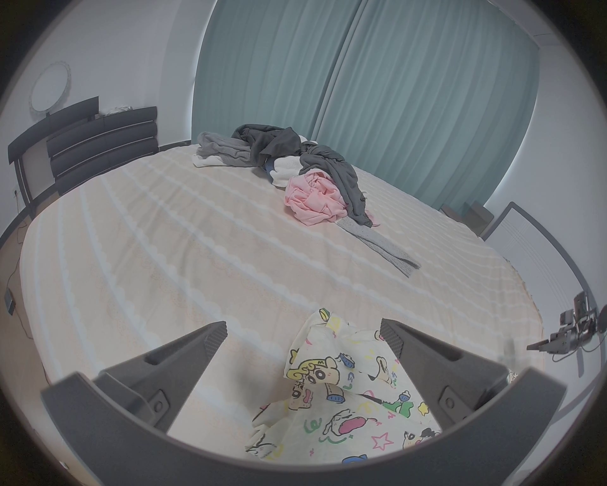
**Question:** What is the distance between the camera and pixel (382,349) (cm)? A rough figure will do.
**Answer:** ~17 cm

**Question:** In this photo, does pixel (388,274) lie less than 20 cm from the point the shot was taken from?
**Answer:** No

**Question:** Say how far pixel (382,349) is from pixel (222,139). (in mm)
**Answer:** ~660 mm

